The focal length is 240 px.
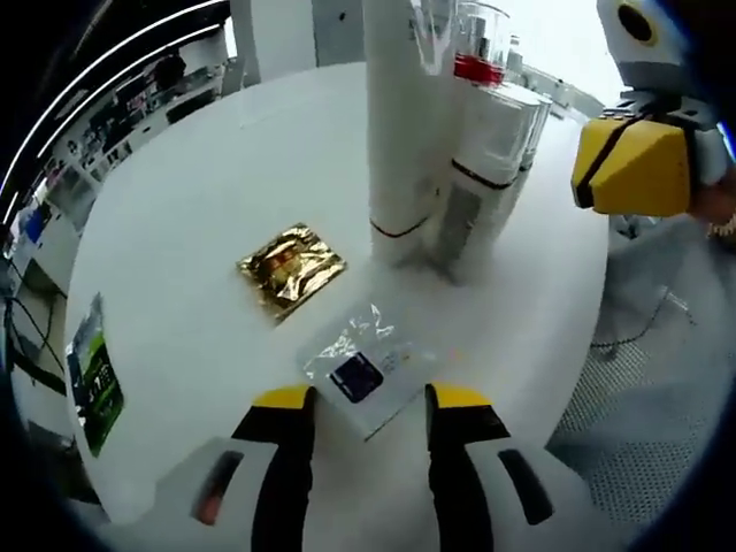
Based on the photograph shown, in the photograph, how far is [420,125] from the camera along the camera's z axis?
8.6 cm

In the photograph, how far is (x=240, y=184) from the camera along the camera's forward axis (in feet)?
0.76

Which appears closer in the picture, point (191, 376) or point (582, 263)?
point (191, 376)

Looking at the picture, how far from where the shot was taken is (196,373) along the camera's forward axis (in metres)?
0.12

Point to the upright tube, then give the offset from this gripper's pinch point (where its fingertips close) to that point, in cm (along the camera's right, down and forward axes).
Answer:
[404, 127], offset (1.5, -11.1, -3.9)

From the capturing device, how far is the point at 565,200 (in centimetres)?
22.4

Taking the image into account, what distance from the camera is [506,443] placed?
5.3cm

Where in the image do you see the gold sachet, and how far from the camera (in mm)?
(290, 268), 165 mm

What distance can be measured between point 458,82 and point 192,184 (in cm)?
32.8

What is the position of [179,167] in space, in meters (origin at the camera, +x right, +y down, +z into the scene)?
(-0.328, -0.186, 0.289)

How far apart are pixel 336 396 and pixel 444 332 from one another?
7.3 centimetres

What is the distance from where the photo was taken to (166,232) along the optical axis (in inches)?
7.71

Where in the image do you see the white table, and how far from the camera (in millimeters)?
(207, 173), 259 millimeters

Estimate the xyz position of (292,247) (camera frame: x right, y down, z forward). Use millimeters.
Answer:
(-60, -21, 176)

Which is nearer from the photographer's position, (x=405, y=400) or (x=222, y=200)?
(x=405, y=400)

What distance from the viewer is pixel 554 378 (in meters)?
0.12

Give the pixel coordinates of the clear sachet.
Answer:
[366,370]

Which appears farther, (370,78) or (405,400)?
(405,400)

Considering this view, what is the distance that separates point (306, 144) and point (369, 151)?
224 millimetres

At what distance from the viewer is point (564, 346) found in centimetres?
12.9

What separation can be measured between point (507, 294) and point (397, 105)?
13.9 centimetres
